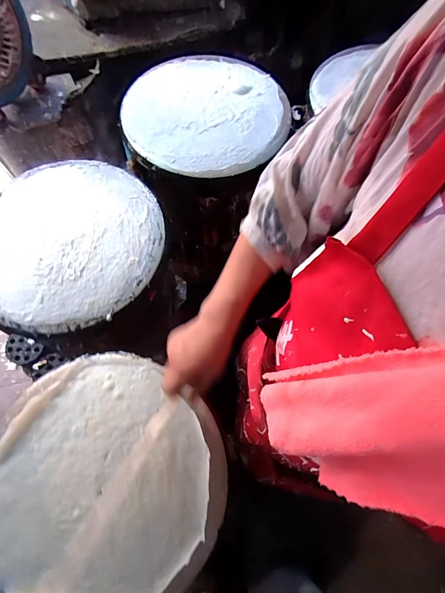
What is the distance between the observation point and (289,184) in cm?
38.4

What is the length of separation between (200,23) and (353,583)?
5.709 ft

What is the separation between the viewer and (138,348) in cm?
85.4

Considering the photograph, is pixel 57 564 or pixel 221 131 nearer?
pixel 57 564

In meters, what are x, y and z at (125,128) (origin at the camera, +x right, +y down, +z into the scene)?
(-0.208, -0.352, 0.700)

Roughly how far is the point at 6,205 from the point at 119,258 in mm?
263

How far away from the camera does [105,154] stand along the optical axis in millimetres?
669

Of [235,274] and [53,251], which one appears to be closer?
[235,274]

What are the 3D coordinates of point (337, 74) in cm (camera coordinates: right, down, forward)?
(28.0, -53.4, 81.9)

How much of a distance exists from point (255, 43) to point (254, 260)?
3.034 feet

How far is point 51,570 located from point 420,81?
652 mm

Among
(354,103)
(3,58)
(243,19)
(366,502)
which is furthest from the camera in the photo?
(243,19)

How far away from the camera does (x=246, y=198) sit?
2.525 ft

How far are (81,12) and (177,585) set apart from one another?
1.204m

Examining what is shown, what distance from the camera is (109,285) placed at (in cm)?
56.3

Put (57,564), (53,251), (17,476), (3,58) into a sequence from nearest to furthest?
(57,564) < (17,476) < (53,251) < (3,58)

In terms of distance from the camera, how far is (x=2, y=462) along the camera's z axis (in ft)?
1.449

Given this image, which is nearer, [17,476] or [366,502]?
[366,502]

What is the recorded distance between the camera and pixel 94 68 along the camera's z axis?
0.833m

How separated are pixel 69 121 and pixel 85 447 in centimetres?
75.4

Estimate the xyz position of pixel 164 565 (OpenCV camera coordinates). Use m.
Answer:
(-0.081, 0.378, 0.394)

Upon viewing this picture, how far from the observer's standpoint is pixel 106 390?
487mm

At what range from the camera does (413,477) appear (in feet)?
0.662
